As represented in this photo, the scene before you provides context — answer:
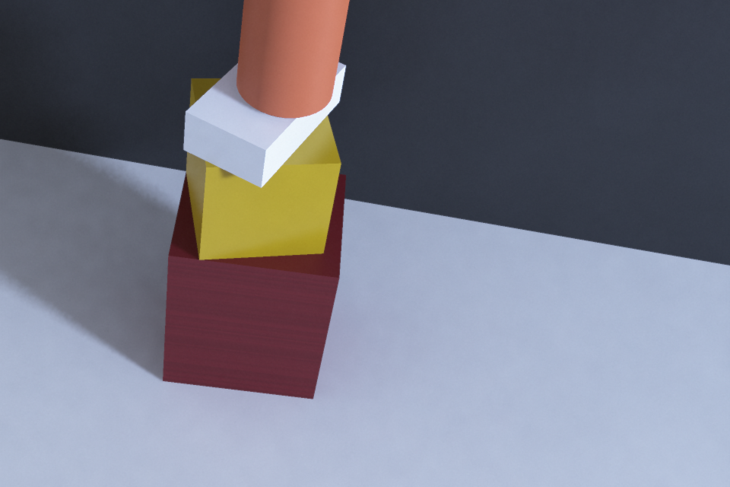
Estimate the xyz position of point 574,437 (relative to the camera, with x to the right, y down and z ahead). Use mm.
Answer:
(98, 90, 514)

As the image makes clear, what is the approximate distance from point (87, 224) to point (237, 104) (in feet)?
0.61

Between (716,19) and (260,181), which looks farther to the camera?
(716,19)

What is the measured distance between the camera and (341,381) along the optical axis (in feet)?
1.69

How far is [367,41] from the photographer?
20.54 inches

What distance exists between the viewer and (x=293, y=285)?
1.470ft

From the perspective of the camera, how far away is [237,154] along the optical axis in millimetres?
394

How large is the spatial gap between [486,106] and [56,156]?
0.748ft

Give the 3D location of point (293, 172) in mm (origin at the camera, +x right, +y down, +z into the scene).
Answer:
(-27, -27, 413)

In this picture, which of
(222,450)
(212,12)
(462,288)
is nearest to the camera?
(222,450)

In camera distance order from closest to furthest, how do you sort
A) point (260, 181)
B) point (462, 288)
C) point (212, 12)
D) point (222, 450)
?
1. point (260, 181)
2. point (222, 450)
3. point (212, 12)
4. point (462, 288)

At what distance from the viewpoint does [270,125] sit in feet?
1.30

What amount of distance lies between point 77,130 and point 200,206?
18.0 centimetres

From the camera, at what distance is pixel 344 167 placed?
0.58 m

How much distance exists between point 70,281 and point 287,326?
0.13 m

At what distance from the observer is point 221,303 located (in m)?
0.46

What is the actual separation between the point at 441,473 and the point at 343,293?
109 mm

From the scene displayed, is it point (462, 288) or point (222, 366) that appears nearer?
point (222, 366)

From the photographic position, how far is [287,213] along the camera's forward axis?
0.43m

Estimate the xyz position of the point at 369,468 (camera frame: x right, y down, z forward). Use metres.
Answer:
(0.002, 0.099, 0.485)

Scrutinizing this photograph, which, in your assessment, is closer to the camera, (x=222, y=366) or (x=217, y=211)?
(x=217, y=211)

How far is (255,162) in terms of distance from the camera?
392 millimetres

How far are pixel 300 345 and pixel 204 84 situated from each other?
0.12 m
